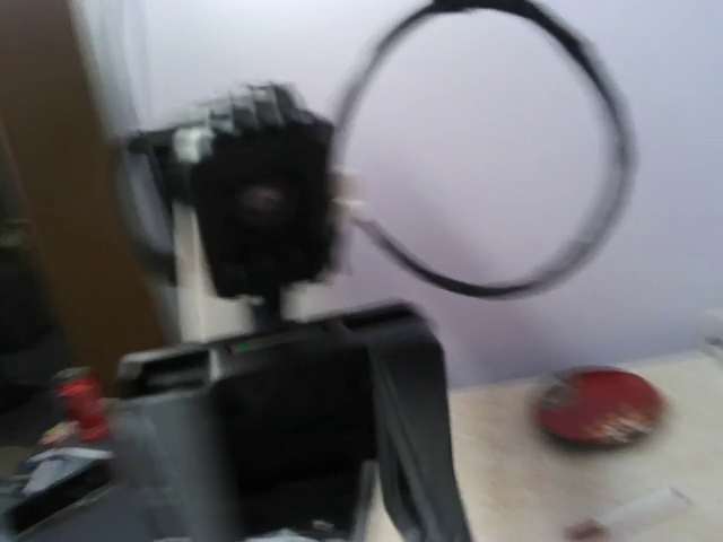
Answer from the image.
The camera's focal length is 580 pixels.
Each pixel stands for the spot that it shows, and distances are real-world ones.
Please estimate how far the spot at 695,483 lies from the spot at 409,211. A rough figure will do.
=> Approx. 19 in
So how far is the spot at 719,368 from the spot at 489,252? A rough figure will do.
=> Approx. 14 in
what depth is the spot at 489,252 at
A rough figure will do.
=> Approx. 30 in
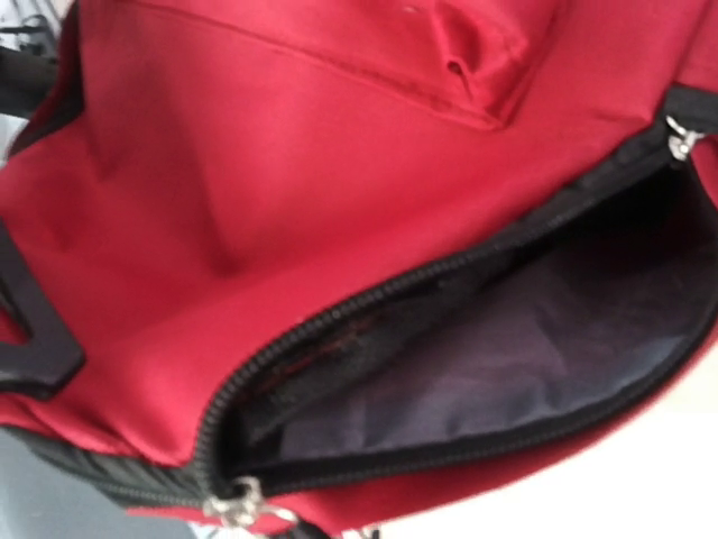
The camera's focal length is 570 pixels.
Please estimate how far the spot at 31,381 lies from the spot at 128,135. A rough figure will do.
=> Approx. 4 in
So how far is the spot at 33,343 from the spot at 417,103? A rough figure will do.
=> Approx. 5 in
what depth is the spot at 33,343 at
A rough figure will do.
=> Approx. 5 in
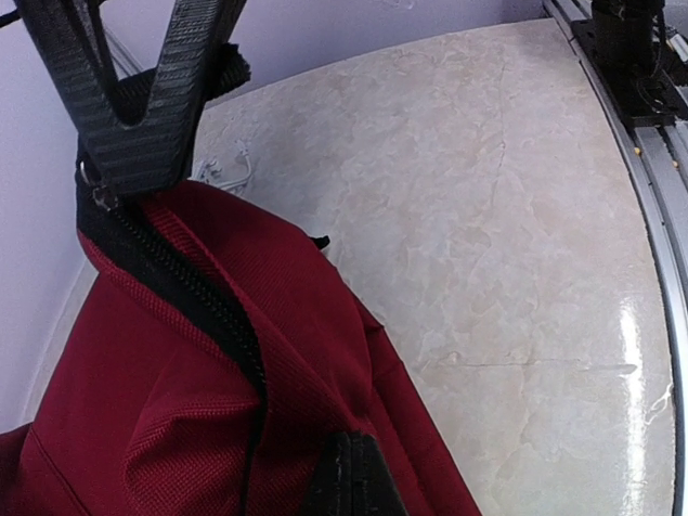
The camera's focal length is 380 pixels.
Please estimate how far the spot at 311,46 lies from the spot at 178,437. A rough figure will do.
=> Approx. 25 in
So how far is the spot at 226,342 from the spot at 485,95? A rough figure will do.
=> Approx. 14 in
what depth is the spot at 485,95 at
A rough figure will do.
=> Approx. 13 in
